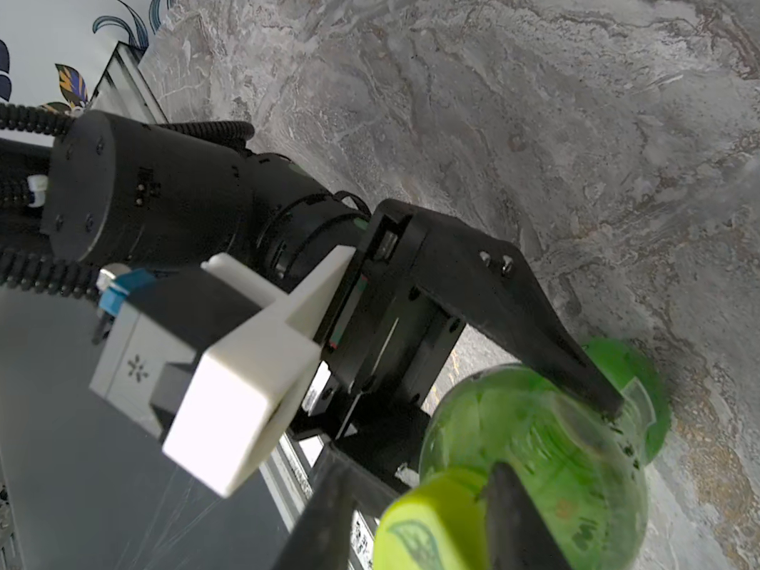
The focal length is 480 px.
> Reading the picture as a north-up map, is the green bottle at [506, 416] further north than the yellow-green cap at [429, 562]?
Yes
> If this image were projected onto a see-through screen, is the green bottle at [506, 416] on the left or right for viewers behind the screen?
Left
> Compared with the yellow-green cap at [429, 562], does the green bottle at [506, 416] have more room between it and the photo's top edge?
No
